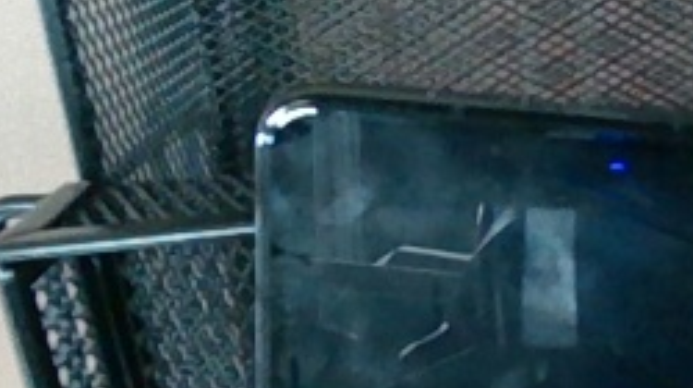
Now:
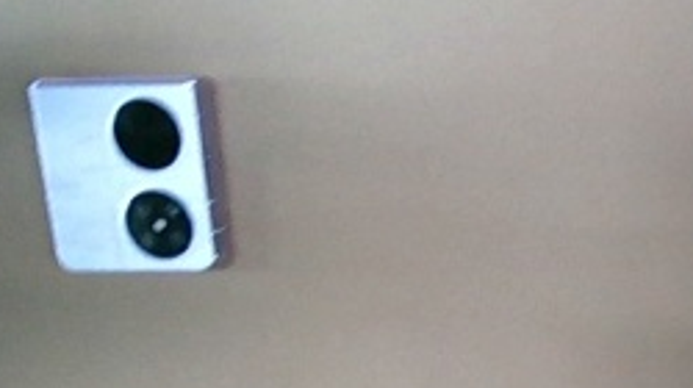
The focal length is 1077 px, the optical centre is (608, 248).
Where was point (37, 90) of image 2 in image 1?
out of view
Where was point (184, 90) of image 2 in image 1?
out of view
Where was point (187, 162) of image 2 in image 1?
out of view
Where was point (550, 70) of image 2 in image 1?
out of view
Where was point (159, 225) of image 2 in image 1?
out of view
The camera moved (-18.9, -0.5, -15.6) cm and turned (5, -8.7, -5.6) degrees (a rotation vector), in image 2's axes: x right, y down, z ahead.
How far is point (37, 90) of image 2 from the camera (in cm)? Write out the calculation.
In image 1: out of view, so can't triangulate
Estimated depth ≈ 46.7 cm
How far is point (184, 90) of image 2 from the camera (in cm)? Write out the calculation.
In image 1: out of view, so can't triangulate
Estimated depth ≈ 46.0 cm
